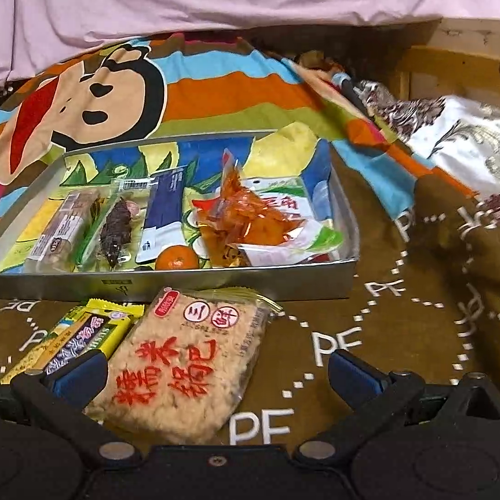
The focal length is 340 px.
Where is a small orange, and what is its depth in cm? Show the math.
Position in the image: (176, 257)
Endpoints: (157, 258), (198, 257)
Size in pixels = √((198 - 157)² + (258 - 257)²) = 41 px
True size ≈ 3.2 cm
Distance from the camera = focal length · true size / size in pixels = 340 · 3.2 / 41 = 26.5 cm
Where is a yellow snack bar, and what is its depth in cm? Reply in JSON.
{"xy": [76, 343], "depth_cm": 20.2}
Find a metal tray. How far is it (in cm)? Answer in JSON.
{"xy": [167, 282], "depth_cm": 23.2}
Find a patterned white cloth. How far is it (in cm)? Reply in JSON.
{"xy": [488, 174], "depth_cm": 24.3}
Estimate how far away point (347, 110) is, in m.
0.39
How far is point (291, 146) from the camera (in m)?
0.38
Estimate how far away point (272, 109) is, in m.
0.45
